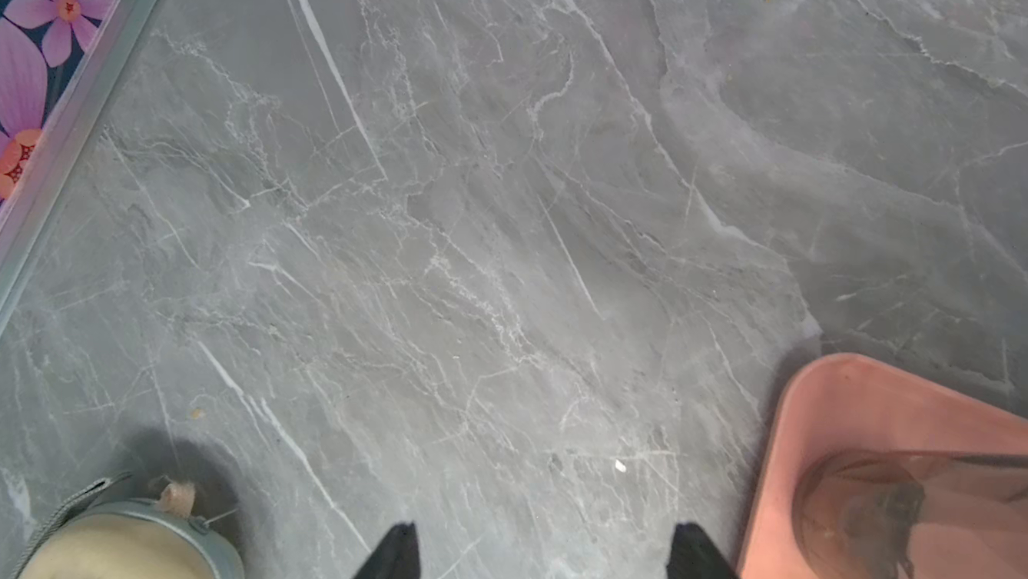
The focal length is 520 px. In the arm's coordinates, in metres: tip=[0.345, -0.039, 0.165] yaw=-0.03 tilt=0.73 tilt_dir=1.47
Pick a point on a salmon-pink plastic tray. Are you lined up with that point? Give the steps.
Salmon-pink plastic tray: pixel (852, 404)
Spot straight below the gripper: (537, 460)
Offset right in the image ≈ 0.151 m
Offset up in the image ≈ 0.024 m
Image right, in the arm's axes = (cos(yaw), sin(yaw)) = (cos(-0.03), sin(-0.03)) = (1.000, -0.030)
Image up, in the arm's axes = (-sin(yaw), cos(yaw)) = (0.030, 1.000)
Move = offset right × image right + offset up × image up = 0.151 × (1.000, -0.030) + 0.024 × (0.030, 1.000) = (0.152, 0.019) m
New position = tip + move = (0.345, -0.039) + (0.152, 0.019) = (0.497, -0.020) m
Distance to move = √(0.152² + 0.019²) = 0.153 m
Lined up (within 0.02 m)? 0.153 ≥ 0.02, so no
